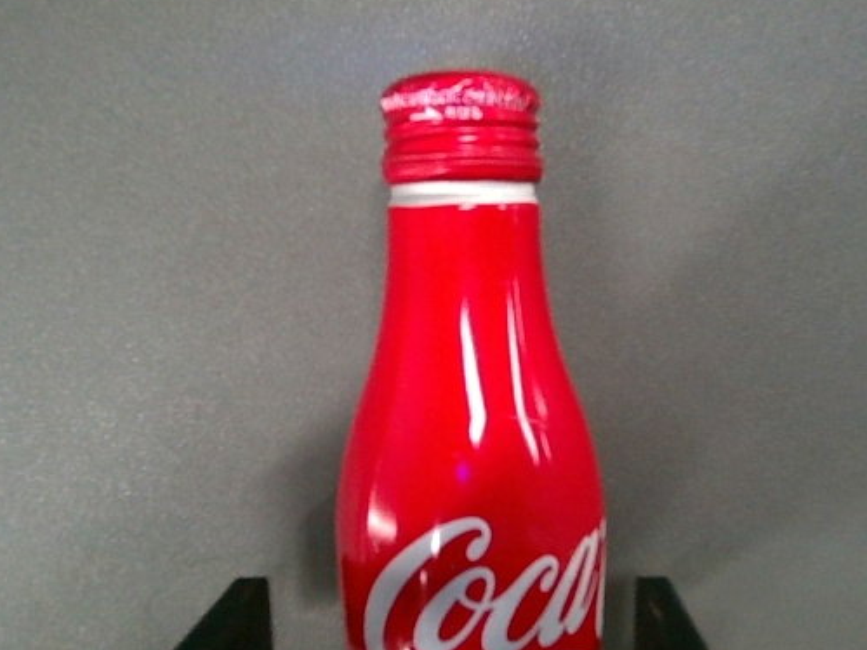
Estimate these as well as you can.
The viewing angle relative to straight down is 7 degrees.
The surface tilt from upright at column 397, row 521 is 62 degrees.
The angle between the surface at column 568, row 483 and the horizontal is 44 degrees.
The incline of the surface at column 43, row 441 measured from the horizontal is 0 degrees.
